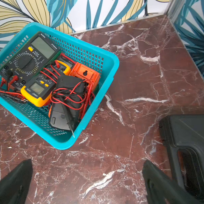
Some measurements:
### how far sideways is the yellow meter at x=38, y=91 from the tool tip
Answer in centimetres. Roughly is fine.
left 12

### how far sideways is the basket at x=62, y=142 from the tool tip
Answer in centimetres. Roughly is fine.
left 5

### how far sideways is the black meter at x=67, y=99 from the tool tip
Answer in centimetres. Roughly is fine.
left 4

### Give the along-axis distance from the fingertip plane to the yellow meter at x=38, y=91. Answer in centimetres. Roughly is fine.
21

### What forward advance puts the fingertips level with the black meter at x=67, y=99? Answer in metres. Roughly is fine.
0.17

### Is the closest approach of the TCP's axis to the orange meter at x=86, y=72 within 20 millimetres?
Yes.

